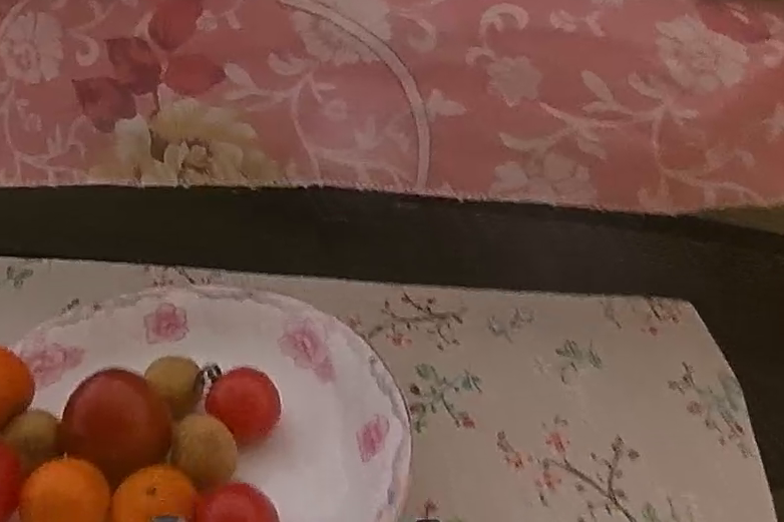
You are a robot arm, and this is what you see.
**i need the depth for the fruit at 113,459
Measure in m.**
That's 0.260 m.

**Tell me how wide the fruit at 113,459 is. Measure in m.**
Roughly 0.042 m.

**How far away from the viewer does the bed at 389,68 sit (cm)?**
Close to 31.6 cm.

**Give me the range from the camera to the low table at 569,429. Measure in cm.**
It's roughly 29.2 cm from the lens.

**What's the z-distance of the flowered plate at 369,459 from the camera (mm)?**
The camera is 265 mm from the flowered plate at 369,459.

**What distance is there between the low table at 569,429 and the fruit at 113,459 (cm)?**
Roughly 18.0 cm.

